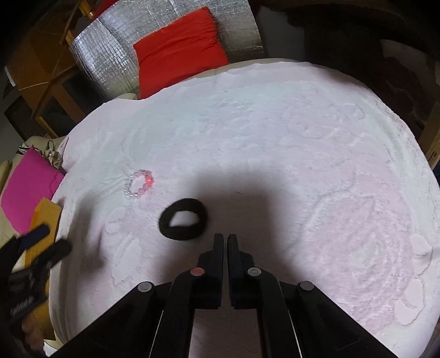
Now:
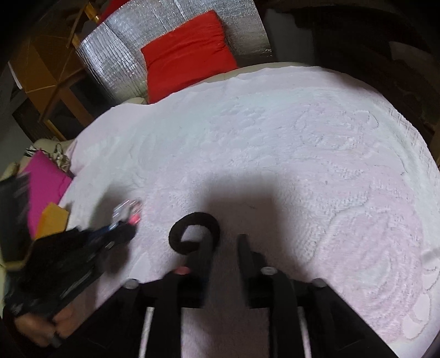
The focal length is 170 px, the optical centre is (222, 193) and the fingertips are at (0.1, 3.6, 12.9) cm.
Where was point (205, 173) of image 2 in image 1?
[194, 162]
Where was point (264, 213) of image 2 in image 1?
[251, 199]
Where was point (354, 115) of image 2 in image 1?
[340, 107]
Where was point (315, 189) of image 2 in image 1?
[300, 174]
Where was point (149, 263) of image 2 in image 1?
[140, 249]
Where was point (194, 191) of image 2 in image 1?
[183, 179]
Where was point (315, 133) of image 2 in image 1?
[300, 123]
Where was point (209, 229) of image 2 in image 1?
[197, 214]
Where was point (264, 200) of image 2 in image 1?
[250, 186]
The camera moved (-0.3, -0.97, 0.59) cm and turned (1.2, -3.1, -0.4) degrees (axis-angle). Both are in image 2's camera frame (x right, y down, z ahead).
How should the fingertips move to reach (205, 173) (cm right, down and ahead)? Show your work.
Match in image 1: (194, 162)
Lens distortion: small
Without the rotation = (194, 162) rotated by (-1.2, 3.1, 0.4) degrees = (204, 166)
Disparity in y = 166 − 173 = -7 px, too small to triangulate
Depth by eye ≈ 18.5 cm
Right of the camera = (x − centre x) × depth ÷ focal length = (205 − 222) × 18.5 ÷ 170 = -1.9 cm
Down from the camera = (y − centre y) × depth ÷ focal length = (173 − 193) × 18.5 ÷ 170 = -2.2 cm
From the fingertips = (right, down, depth) − fingertips = (-1.9, -2.2, 18.5) − (0.1, 3.6, 12.9) = (-2.0, -5.8, 5.6) cm
Between the fingers? no
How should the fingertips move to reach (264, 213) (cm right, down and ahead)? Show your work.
Match in image 1: (251, 199)
Lens distortion: too large to triangulate
Depth by eye ≈ 13.7 cm
Right of the camera = (x − centre x) × depth ÷ focal length = (264 − 222) × 13.7 ÷ 170 = 3.4 cm
Down from the camera = (y − centre y) × depth ÷ focal length = (213 − 193) × 13.7 ÷ 170 = 1.6 cm
From the fingertips = (right, down, depth) − fingertips = (3.4, 1.6, 13.7) − (0.1, 3.6, 12.9) = (3.3, -2.0, 0.8) cm
Between the fingers? maybe
